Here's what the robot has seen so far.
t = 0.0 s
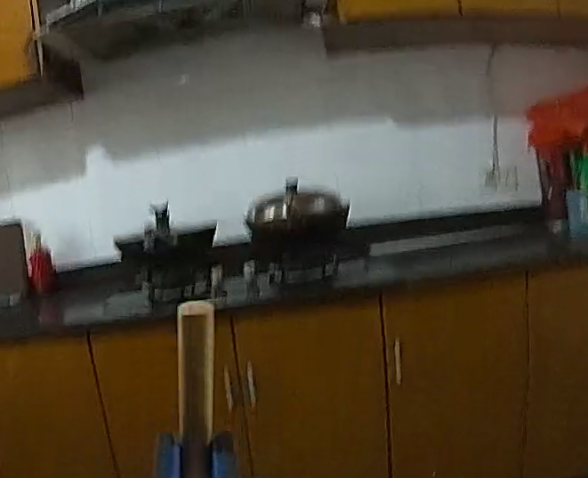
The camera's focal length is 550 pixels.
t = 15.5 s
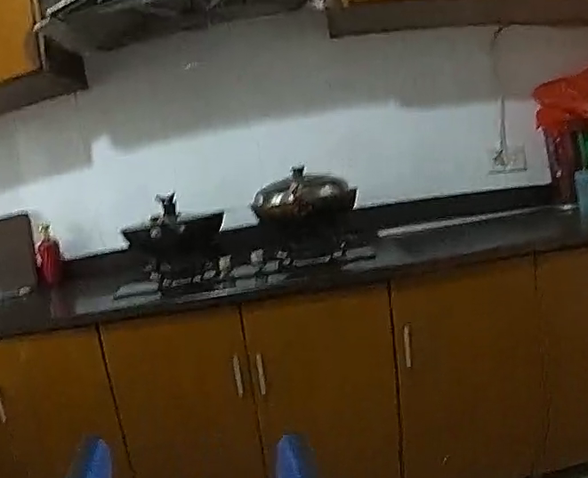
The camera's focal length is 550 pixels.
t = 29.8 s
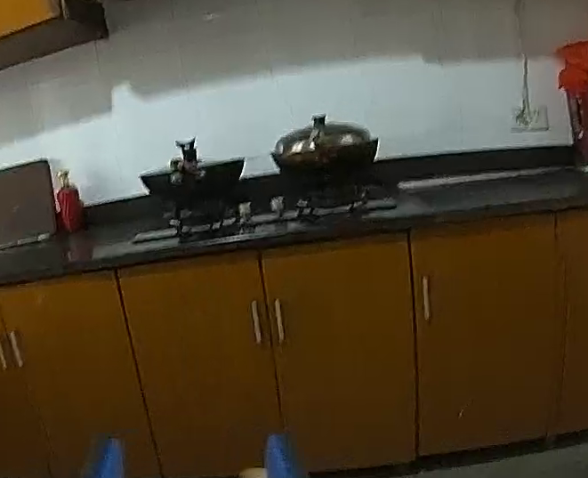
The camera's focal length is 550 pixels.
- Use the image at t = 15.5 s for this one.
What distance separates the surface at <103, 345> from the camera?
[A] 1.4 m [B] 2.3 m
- [A]
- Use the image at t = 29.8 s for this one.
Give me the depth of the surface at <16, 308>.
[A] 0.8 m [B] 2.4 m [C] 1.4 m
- [C]
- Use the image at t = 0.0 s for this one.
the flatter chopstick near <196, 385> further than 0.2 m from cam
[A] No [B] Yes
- [A]
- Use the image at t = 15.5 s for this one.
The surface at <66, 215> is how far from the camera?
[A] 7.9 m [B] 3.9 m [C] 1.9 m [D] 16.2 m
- [C]
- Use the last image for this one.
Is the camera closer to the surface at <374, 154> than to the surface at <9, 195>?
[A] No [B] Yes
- [B]
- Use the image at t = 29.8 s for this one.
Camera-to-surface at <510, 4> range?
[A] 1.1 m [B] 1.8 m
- [B]
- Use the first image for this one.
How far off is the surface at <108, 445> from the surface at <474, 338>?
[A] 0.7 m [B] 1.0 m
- [B]
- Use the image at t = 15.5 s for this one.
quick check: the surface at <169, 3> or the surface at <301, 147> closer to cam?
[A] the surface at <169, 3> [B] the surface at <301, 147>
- [A]
